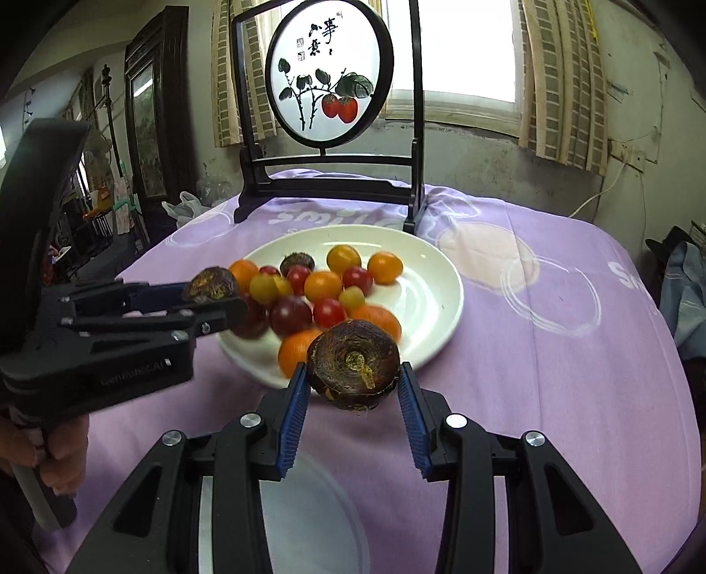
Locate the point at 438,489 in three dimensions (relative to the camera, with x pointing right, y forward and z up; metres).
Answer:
(0.056, 0.144, -0.126)

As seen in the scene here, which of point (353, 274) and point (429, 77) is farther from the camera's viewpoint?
point (429, 77)

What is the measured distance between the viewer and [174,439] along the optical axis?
61mm

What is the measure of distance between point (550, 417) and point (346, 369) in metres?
0.19

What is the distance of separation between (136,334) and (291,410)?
6.5 centimetres

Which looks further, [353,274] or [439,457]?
[353,274]

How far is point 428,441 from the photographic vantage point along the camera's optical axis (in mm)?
72

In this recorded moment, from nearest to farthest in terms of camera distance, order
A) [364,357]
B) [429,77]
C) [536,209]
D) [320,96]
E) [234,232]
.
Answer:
[364,357] < [320,96] < [234,232] < [429,77] < [536,209]

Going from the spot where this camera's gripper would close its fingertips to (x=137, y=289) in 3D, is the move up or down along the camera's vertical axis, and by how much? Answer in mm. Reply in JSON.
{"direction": "up", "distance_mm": 44}

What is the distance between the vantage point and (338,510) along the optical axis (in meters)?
0.14

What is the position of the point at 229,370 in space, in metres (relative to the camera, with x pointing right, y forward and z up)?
(-0.116, 0.228, -0.064)

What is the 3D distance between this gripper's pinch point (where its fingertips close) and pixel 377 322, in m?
0.09

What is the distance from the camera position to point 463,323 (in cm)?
25.7

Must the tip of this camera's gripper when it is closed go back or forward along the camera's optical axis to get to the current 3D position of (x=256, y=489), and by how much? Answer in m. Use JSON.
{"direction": "back", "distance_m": 0.075}

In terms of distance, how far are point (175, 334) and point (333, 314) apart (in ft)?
0.52

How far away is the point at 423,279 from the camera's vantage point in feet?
0.97

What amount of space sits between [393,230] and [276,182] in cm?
30.2

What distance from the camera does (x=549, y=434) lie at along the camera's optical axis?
15.6cm

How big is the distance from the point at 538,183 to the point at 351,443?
106.1 cm

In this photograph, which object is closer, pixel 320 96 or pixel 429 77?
pixel 320 96

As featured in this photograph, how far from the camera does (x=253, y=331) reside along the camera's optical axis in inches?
9.37

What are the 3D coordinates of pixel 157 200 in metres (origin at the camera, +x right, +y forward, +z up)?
(-1.213, 1.269, 0.619)

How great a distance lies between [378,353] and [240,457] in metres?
0.07

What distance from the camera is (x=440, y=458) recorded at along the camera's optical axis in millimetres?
65

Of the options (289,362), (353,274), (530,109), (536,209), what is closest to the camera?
(289,362)

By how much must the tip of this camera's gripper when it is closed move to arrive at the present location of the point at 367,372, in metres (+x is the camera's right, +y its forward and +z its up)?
(0.004, -0.021, 0.007)

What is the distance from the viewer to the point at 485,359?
222 mm
